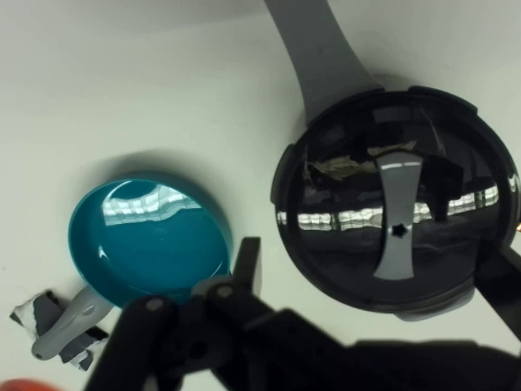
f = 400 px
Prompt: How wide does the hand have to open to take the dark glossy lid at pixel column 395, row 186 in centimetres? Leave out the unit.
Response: 11.4

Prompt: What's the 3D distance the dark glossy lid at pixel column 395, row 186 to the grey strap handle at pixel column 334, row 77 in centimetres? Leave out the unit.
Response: 5.4

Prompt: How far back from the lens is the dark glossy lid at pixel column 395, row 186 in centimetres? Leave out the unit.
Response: 17.6

